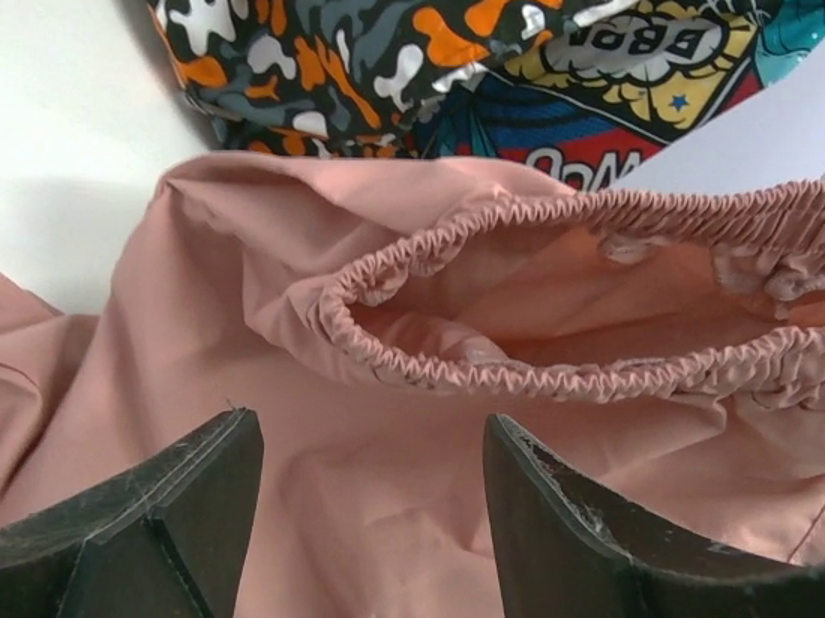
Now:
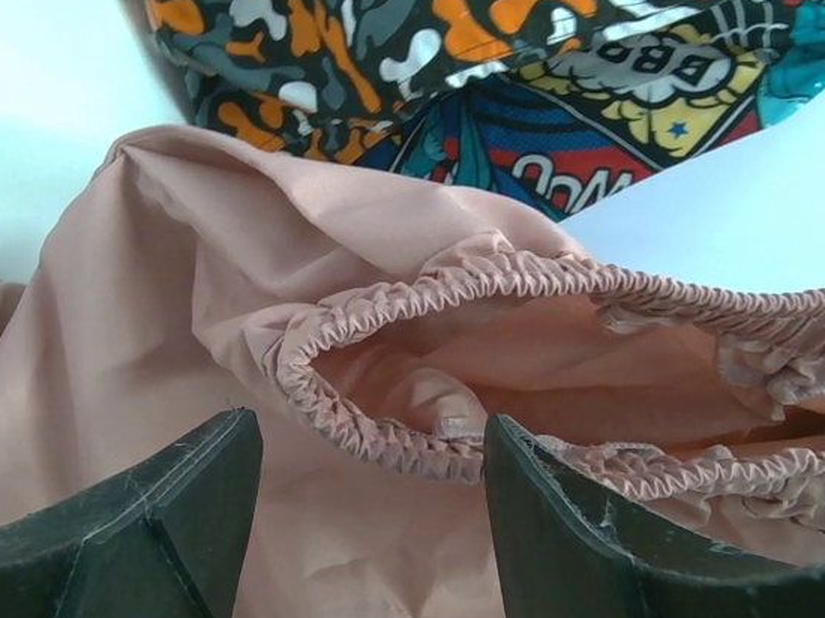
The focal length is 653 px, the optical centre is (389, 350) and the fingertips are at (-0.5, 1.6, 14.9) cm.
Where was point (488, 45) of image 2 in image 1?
[466, 50]
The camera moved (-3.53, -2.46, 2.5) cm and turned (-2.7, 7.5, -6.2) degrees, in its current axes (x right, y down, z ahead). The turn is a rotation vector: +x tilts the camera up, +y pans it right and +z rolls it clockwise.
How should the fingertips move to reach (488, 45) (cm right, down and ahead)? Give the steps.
Match in image 1: (466, 50)
Lens distortion: small
Without the rotation = (466, 50) rotated by (2.7, -7.5, 6.2) degrees = (415, 21)
Parallax in x = 415 - 488 = -73 px
Pixels from centre = 415 - 389 = 26 px
Depth = (focal length · move right - pixels from centre · move ahead) / parallax = (653 · (-3.53) - 26 · 2.5) / (-73) = (-2305.09 - 65) / (-73) = -2370.09 / (-73) = 32.5 cm
Right of the camera ≈ 5.0 cm
Down from the camera ≈ -15.4 cm
Offset = (right, down, depth) - fingertips = (5.0, -15.4, 32.5) - (-0.5, 1.6, 14.9) = (5.5, -17.0, 17.6) cm
Between the fingers? no
